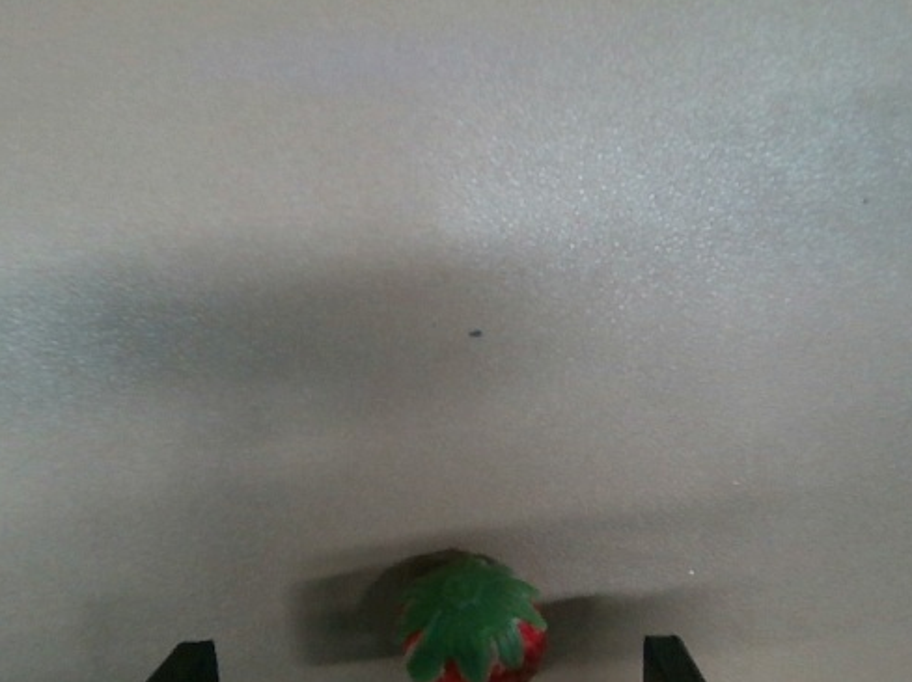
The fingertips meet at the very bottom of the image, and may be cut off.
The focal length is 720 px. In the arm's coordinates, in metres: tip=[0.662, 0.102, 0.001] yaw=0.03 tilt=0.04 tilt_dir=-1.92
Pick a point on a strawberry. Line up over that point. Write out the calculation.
Strawberry: at (474, 638)
Going straight down, the gripper lands at: (432, 653)
Error right in the picture ≈ 0.009 m
Error up in the picture ≈ 0.015 m
Picture right, in the arm's axes = (cos(yaw), sin(yaw)) = (cos(0.03), sin(0.03)) = (1.000, 0.030)
Picture up, in the arm's axes = (-sin(yaw), cos(yaw)) = (-0.030, 1.000)
Move = error right × picture right + error up × picture up = 0.009 × (1.000, 0.030) + 0.015 × (-0.030, 1.000) = (0.009, 0.015) m
Goal = tip + move = (0.662, 0.102) + (0.009, 0.015) = (0.671, 0.117) m
Distance to move = √(0.009² + 0.015²) = 0.017 m
Lined up already (within 0.02 m)? 0.017 < 0.02, so yes
